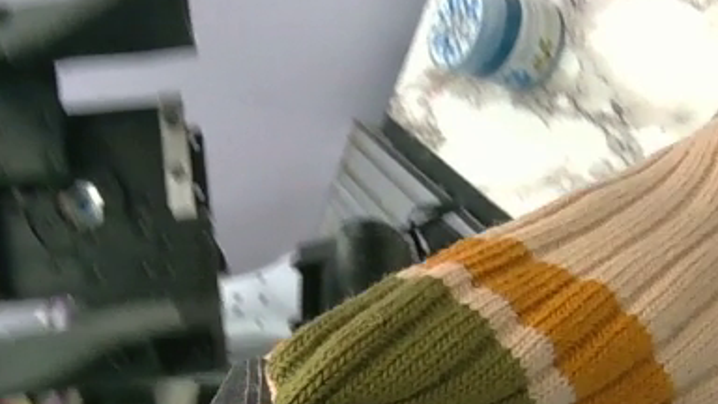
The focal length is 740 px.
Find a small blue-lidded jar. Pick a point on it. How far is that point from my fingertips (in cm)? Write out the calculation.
Where the fingertips would meet: at (283, 380), depth ≈ 14.9 cm
Small blue-lidded jar: at (496, 34), depth ≈ 48.8 cm
Forward = object depth - fingertip depth = 48.8 - 14.9 = 33.9 cm
Right of the fingertips ≈ 12.9 cm
Down from the fingertips ≈ -18.6 cm
Total distance = √(forward² + right² + down²) = √(33.9² + 12.9² + (-18.6)²) = 40.8 cm
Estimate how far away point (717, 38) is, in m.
0.399
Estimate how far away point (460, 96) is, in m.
0.612
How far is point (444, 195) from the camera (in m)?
0.621
